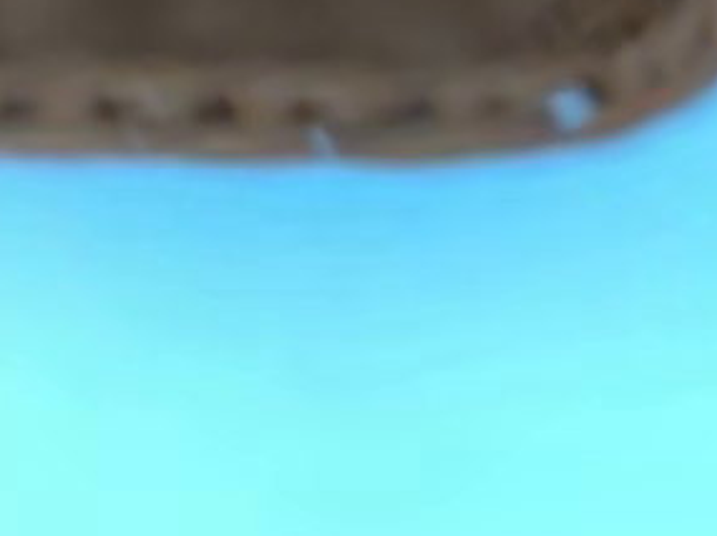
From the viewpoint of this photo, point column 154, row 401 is 28.5 centimeters away.
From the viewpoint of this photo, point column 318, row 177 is 28.3 centimeters away.
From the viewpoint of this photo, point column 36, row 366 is 28.2 centimeters away.
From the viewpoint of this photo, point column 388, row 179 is 28.4 centimeters away.
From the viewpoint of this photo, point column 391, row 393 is 28.9 centimeters away.
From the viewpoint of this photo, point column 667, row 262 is 29.0 centimeters away.
